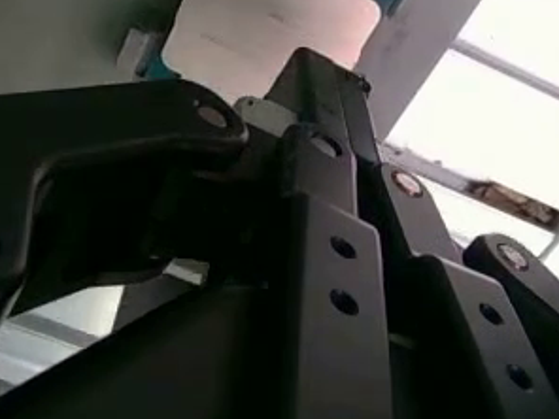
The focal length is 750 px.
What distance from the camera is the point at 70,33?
0.191 m

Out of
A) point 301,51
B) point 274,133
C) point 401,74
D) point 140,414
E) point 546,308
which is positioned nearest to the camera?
point 140,414

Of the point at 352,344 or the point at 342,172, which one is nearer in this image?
the point at 352,344

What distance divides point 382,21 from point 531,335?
98mm

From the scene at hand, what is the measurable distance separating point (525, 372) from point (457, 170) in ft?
0.453

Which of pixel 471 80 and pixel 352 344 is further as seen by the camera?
pixel 471 80

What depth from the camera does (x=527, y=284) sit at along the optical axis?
0.379 feet

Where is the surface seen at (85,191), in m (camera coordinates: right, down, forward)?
(-0.026, -0.002, 0.099)

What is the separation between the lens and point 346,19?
17.1cm

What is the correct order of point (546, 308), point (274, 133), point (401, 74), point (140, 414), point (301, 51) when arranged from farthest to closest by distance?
1. point (401, 74)
2. point (301, 51)
3. point (274, 133)
4. point (546, 308)
5. point (140, 414)

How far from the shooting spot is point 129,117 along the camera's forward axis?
0.103 metres

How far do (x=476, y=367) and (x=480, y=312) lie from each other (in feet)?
0.040

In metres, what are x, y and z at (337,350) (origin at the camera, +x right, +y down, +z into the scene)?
(0.006, 0.014, 0.078)

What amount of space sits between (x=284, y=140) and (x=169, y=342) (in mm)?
51

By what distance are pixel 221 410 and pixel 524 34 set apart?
154 millimetres

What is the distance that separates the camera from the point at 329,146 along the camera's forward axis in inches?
4.95

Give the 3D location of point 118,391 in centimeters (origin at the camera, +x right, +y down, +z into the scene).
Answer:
(-1.5, 1.7, 7.2)

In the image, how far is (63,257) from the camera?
4.07 inches

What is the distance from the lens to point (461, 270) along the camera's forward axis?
10.5cm

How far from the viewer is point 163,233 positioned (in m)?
0.110

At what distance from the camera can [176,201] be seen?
0.109m

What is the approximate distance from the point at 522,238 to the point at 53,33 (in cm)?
15.3

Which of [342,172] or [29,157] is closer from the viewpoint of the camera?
[29,157]
